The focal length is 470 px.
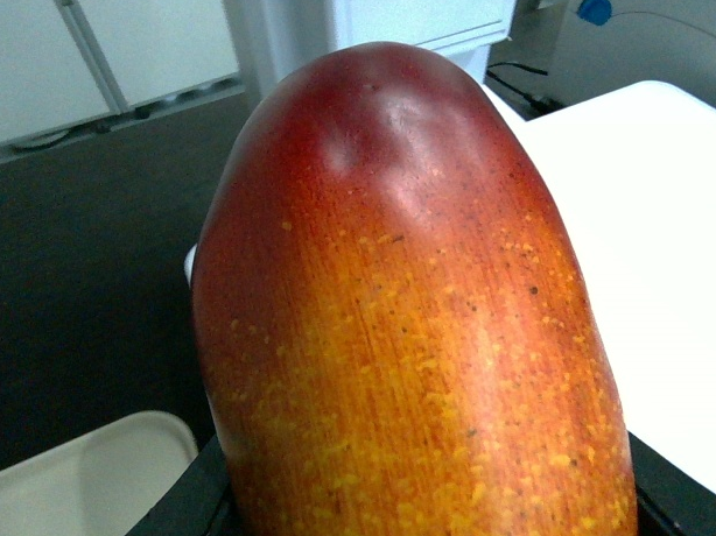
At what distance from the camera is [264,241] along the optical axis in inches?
2.50

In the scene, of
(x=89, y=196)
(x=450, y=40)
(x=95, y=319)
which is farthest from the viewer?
(x=89, y=196)

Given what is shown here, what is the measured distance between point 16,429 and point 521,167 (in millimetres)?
392

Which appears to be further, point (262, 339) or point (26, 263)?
point (26, 263)

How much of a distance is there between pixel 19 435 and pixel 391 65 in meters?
0.378

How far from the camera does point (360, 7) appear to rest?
0.249 metres

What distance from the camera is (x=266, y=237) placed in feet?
0.208

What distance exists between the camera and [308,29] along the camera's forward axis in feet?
0.885

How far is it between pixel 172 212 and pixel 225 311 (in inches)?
16.84

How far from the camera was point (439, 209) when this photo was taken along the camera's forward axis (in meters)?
0.062

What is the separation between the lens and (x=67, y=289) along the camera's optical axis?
403mm

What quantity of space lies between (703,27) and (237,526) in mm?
472

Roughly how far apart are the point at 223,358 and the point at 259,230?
0.062ft

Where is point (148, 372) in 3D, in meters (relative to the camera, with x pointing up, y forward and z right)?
(-0.078, 0.349, -0.156)

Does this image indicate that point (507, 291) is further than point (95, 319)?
No

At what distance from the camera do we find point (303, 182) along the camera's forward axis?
0.064 metres

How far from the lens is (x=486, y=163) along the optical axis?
0.066 metres

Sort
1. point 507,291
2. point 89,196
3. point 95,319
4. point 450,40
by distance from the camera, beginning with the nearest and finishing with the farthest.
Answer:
point 507,291 < point 450,40 < point 95,319 < point 89,196

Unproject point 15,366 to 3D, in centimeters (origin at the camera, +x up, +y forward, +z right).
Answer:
(-7.7, 36.2, -26.5)

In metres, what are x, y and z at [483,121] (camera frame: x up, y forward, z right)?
(0.022, 0.071, 0.019)

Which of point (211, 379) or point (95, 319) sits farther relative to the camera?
point (95, 319)

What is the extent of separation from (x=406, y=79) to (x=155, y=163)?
495 millimetres

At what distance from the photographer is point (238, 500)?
0.067m
